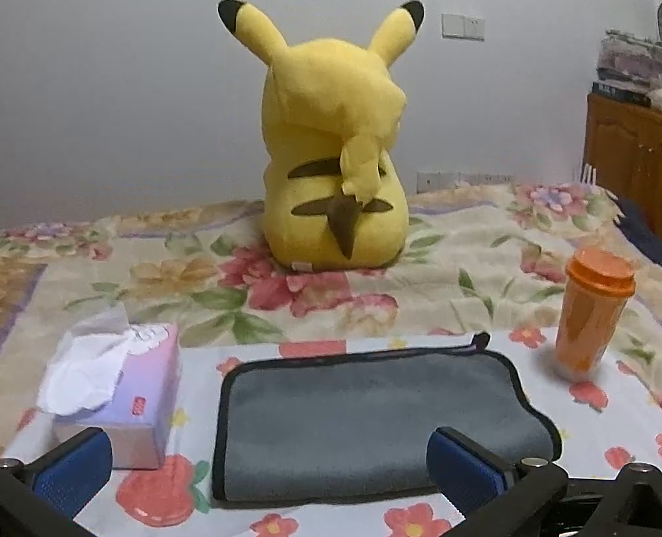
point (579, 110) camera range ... 182.1 centimetres.
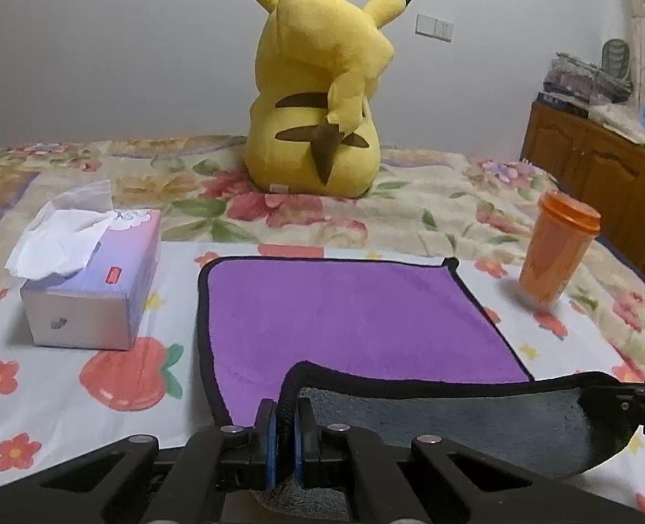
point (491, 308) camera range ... 45.2 centimetres.
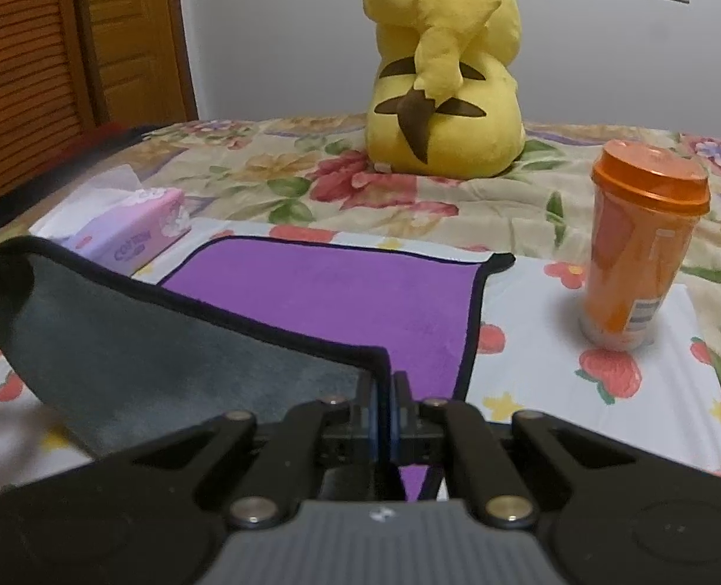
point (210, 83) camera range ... 180.9 centimetres.
